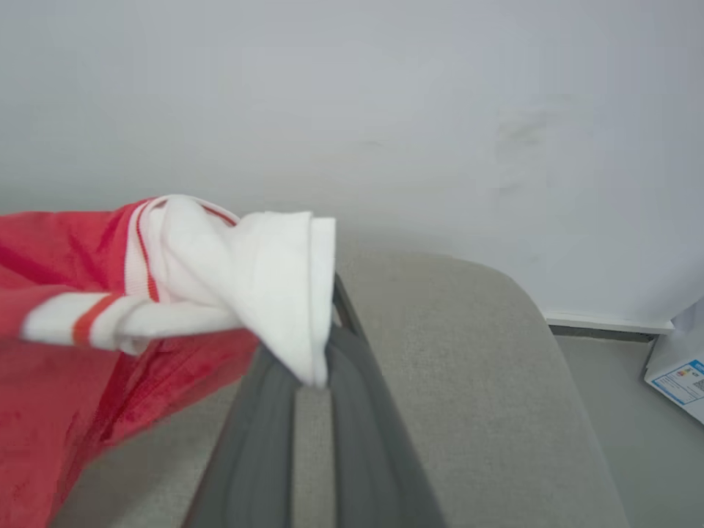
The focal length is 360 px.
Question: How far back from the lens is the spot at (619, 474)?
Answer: I'd estimate 62.2 centimeters.

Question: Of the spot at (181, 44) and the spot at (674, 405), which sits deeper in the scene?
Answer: Looks like the spot at (674, 405).

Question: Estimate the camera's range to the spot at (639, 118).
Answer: 48.3 centimeters, roughly.

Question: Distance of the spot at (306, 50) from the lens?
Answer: 40.5 centimeters from the camera.

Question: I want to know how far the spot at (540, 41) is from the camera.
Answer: The camera is 41.4 centimeters from the spot at (540, 41).

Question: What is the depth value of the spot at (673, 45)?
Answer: Approximately 42.0 centimeters.

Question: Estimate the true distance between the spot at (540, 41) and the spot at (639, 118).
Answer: Best guess: 18.2 centimeters.

